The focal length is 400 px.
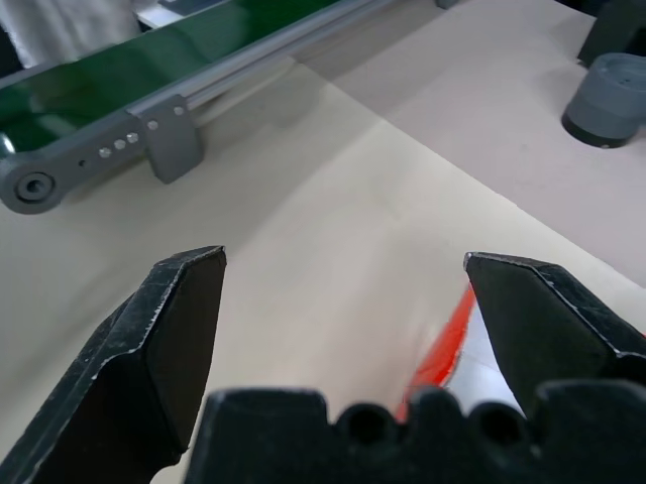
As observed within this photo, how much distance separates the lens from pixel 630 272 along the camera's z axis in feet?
0.821

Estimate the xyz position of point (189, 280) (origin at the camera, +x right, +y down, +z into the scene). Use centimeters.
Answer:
(-2.4, 0.8, 7.5)

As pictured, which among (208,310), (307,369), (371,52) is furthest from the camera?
(371,52)

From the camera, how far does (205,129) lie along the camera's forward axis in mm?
326

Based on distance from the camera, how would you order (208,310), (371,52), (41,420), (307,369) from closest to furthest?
(41,420)
(208,310)
(307,369)
(371,52)

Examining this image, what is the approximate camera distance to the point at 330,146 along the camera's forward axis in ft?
1.037

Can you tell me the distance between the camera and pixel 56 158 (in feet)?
0.709

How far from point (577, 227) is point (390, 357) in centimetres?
16.7

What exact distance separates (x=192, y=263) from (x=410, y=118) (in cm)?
30.2

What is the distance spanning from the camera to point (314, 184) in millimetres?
291

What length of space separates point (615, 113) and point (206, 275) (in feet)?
1.125

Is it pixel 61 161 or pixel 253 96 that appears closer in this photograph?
pixel 61 161

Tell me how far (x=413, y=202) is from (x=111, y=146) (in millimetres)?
197

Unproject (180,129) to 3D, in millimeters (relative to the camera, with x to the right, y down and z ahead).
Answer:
(-93, -75, 269)

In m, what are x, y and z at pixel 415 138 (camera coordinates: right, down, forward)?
(0.079, -0.083, 0.324)

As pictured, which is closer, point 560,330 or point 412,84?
point 560,330

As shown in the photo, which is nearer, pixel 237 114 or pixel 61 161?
pixel 61 161

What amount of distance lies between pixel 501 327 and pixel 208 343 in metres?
0.064

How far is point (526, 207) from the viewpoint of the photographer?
0.282 meters

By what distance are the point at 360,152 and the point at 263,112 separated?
9.4cm

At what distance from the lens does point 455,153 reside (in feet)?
1.033

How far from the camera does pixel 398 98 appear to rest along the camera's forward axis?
1.174 ft

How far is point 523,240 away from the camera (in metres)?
0.260
